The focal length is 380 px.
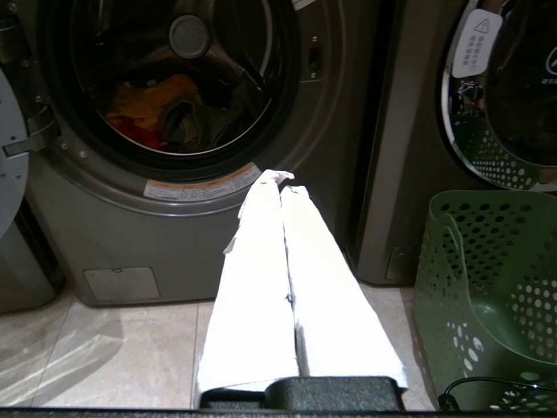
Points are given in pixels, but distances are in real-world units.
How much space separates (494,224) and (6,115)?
91.9cm

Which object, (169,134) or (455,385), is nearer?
(455,385)

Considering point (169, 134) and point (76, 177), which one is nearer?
point (76, 177)

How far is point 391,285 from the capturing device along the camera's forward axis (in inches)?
39.27

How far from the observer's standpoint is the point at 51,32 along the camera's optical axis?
573 mm

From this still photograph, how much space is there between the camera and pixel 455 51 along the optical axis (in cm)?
62.7

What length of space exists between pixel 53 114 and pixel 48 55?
0.324 ft

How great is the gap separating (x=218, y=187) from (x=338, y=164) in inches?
9.51

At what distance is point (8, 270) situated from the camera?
2.681 feet

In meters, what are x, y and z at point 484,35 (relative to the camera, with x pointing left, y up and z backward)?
(-0.311, 0.264, -0.613)

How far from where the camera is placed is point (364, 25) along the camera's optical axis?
0.626 metres

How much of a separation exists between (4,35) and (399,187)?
72.5 cm

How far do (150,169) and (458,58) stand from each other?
0.573 metres

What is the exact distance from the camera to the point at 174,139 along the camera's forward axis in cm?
97.7

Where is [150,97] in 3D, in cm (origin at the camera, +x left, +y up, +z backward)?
(34.0, 29.6, -99.2)

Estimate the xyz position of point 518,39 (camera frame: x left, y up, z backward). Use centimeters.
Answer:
(-36.8, 26.1, -62.9)

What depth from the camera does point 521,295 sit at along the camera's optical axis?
2.855 feet

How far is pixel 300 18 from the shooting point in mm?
630

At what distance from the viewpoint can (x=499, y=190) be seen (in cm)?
80.7

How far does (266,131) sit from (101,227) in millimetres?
386
